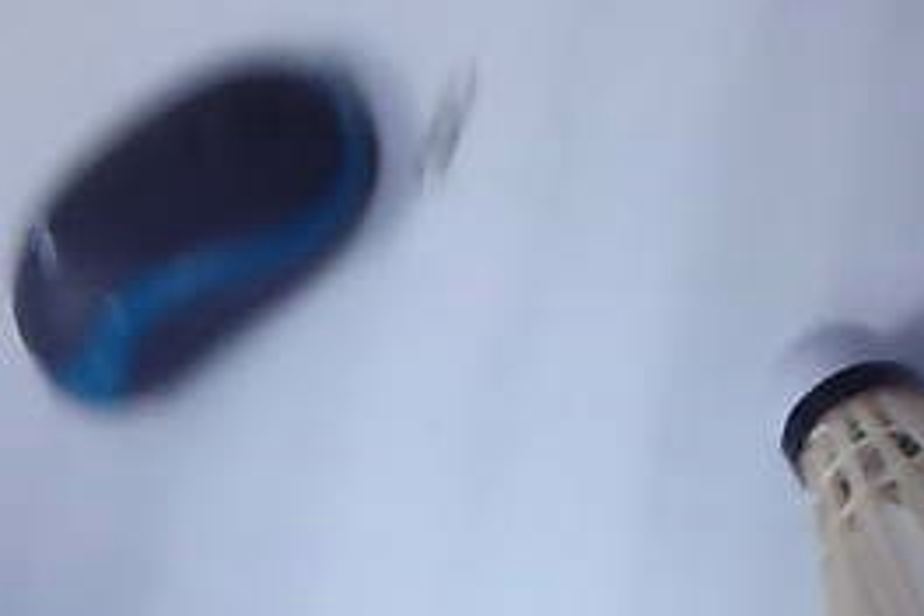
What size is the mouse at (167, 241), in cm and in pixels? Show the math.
Actual size ≈ 9.6 cm
Edges: (29, 352), (359, 88)
Apparent size = √((359 - 29)² + (352 - 88)²) = 423 px
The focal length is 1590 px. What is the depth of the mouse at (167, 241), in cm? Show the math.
Depth = focal length × actual size / apparent size = 1590 × 9.6 / 423 = 36.1 cm
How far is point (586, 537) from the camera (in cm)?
31.0
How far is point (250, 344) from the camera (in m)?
0.371
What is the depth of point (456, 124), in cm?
35.6
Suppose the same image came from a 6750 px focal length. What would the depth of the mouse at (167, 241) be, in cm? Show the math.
Depth = focal length × actual size / apparent size = 6750 × 9.6 / 423 = 153.2 cm
